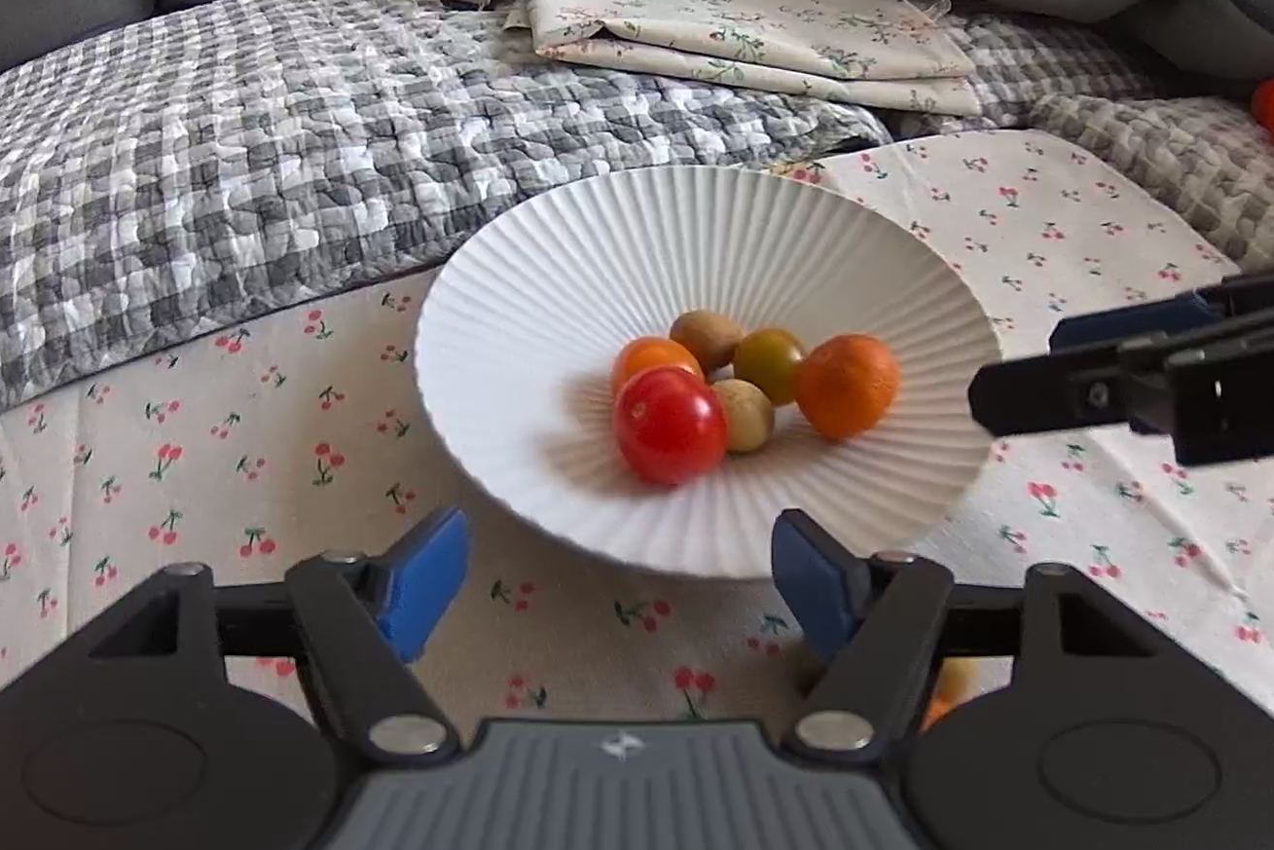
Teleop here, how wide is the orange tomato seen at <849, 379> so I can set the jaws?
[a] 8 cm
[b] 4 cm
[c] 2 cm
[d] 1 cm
b
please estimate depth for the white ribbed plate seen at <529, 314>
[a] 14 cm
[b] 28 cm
b
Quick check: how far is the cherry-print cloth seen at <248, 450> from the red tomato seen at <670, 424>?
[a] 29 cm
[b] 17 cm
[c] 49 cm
b
